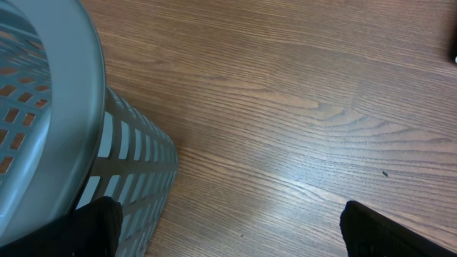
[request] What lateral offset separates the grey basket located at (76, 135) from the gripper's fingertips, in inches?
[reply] It's 2.0 in to the left.
